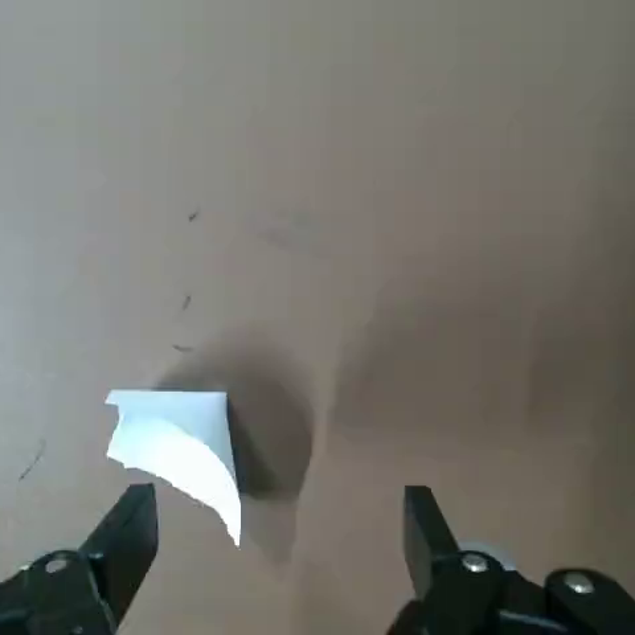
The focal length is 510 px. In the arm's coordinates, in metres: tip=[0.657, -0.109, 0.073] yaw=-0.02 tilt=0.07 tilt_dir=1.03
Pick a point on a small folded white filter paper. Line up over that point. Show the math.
Small folded white filter paper: at (177, 449)
Spot straight below the gripper: (287, 437)
Error right in the image ≈ -0.042 m
Error up in the image ≈ 0.001 m
Image right, in the arm's axes = (cos(yaw), sin(yaw)) = (cos(-0.02), sin(-0.02)) = (1.000, -0.020)
Image up, in the arm's axes = (-sin(yaw), cos(yaw)) = (0.020, 1.000)
Move = error right * image right + error up * image up = -0.042 * (1.000, -0.020) + 0.001 * (0.020, 1.000) = (-0.042, 0.002) m
New position = tip + move = (0.657, -0.109) + (-0.042, 0.002) = (0.615, -0.107) m
Distance to move = sqrt((-0.042)^2 + 0.002^2) = 0.042 m
Already lined up (within 0.02 m)? 0.042 >= 0.02, so no
